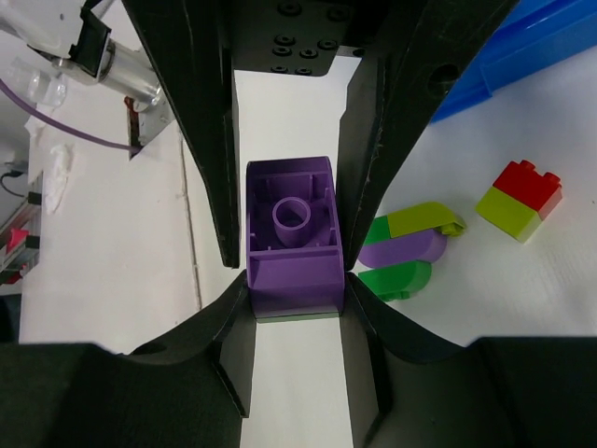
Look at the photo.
If the robot finishes with the purple brick located at (295,265) and moves on to the green brick located at (395,282), is its sideways motion in the image to the right or left?
A: right
B: left
Answer: A
To stack the purple brick located at (295,265) on top of the yellow-green lego located at (515,218), which way across the picture must the purple brick located at (295,265) be moved, right or left?
A: left
B: right
Answer: B
If the photo is flipped horizontally, on which side of the green brick located at (395,282) would the red lego located at (519,181) appear: left or right?
A: right
B: left
Answer: B
If I push the yellow-green lego located at (515,218) from its right side, will it move toward the centre or away from the centre of the photo?
A: away from the centre
B: toward the centre
Answer: B
With focus locked on the purple brick located at (295,265), does the green brick located at (395,282) sit behind the focus or in front of the focus?
A: in front of the focus
B: behind the focus
Answer: B
